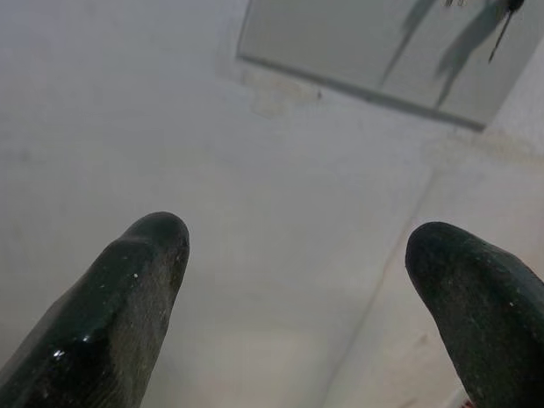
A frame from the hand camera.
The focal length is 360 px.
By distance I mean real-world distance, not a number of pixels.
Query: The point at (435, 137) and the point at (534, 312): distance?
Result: Approx. 38.2 centimeters
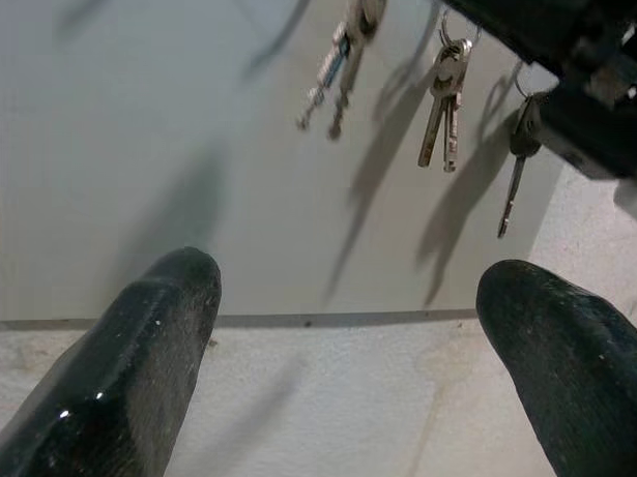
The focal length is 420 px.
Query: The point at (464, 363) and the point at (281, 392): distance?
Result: Approx. 14.2 centimeters
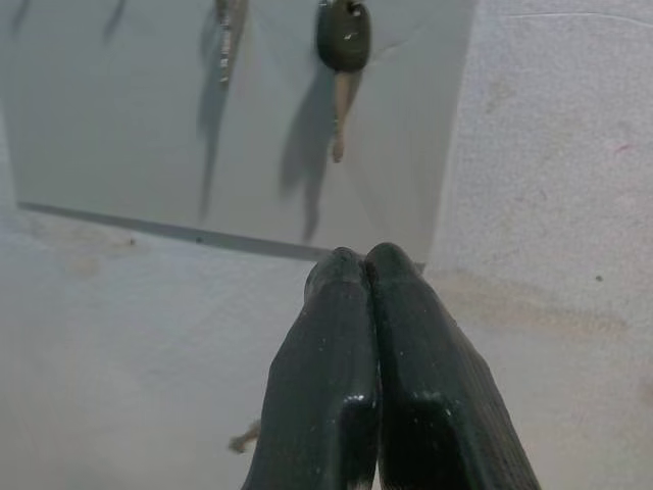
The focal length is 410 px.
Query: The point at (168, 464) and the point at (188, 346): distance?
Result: Approx. 13.0 centimeters
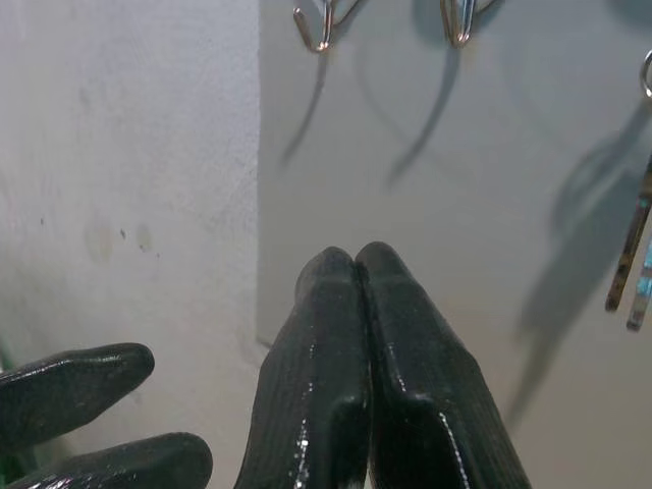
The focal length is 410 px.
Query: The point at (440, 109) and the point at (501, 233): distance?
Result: Approx. 5.0 centimeters
